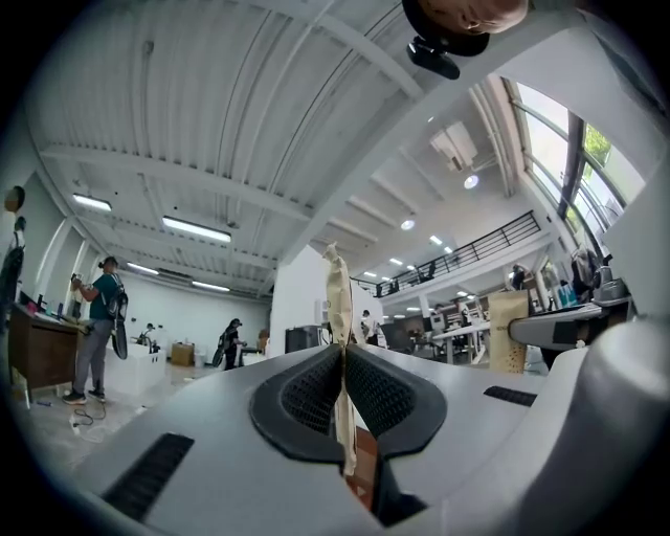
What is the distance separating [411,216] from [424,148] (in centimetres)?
356.8

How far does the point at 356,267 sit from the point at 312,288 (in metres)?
6.00

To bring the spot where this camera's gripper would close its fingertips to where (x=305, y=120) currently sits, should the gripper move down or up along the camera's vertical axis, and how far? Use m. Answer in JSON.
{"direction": "up", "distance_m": 1.450}

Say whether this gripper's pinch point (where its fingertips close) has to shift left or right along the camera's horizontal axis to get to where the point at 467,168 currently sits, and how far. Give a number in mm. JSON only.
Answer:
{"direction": "right", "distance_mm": 4696}

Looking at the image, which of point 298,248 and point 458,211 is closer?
point 298,248

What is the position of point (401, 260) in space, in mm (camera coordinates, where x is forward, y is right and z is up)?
(8308, 3337, 371)

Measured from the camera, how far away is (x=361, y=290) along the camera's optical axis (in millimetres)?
5519

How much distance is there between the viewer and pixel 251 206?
210.6 centimetres

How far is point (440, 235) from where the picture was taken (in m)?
6.26

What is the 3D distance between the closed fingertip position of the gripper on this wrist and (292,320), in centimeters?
343.6

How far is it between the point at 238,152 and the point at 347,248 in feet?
26.83

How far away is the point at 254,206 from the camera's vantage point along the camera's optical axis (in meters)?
2.12

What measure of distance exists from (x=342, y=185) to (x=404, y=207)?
20.398 feet

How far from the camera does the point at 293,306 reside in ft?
11.11

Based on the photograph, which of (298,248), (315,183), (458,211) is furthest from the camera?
(458,211)

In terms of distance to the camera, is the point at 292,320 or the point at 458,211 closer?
the point at 292,320

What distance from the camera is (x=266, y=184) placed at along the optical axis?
180.7 centimetres

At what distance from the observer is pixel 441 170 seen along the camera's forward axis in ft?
15.55

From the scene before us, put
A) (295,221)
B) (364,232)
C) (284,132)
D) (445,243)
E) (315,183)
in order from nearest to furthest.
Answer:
(284,132)
(315,183)
(295,221)
(445,243)
(364,232)

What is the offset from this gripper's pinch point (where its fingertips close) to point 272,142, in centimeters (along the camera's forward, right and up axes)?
(122.7, -71.2, 135.3)

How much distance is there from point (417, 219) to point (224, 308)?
892.5 centimetres

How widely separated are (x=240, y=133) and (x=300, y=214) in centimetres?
122.4

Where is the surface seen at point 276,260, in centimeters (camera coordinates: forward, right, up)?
(361.8, -150.1, 16.2)

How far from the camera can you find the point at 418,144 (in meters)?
4.04

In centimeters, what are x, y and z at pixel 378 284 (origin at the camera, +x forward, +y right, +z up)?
(893.1, 220.1, -99.5)

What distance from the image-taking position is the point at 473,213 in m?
5.09

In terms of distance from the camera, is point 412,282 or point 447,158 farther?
point 412,282
